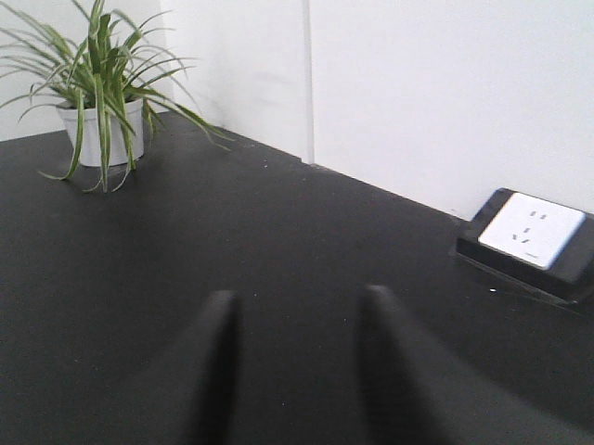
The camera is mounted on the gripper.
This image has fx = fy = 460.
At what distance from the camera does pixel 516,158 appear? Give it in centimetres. roughly 60.4 cm
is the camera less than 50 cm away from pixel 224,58 no
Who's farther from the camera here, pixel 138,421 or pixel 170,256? pixel 170,256
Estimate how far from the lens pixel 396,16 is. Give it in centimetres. roughly 68.9 cm
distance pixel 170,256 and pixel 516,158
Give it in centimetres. roughly 49.0 cm
